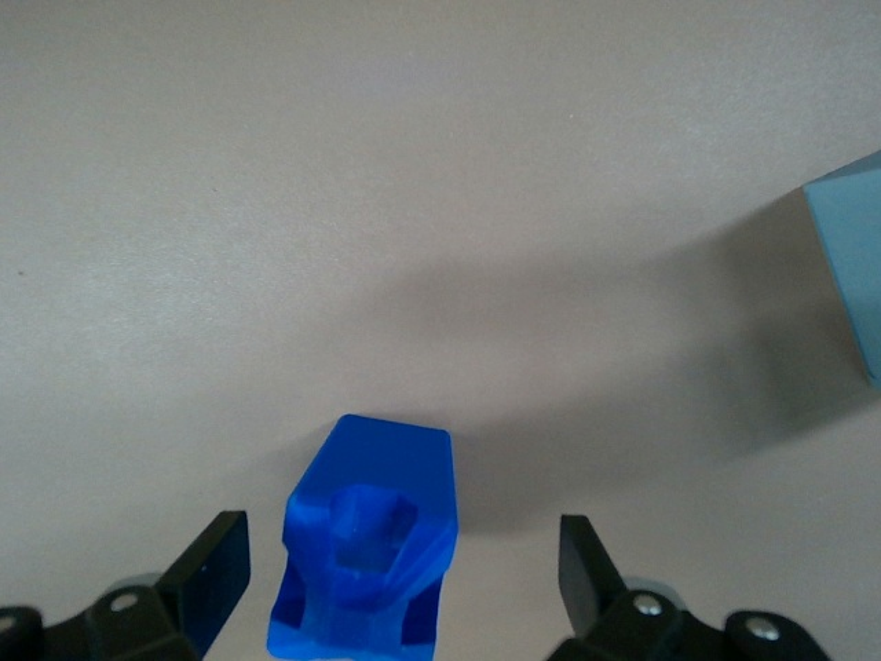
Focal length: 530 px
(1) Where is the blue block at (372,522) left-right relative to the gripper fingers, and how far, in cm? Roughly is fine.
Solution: left by 1
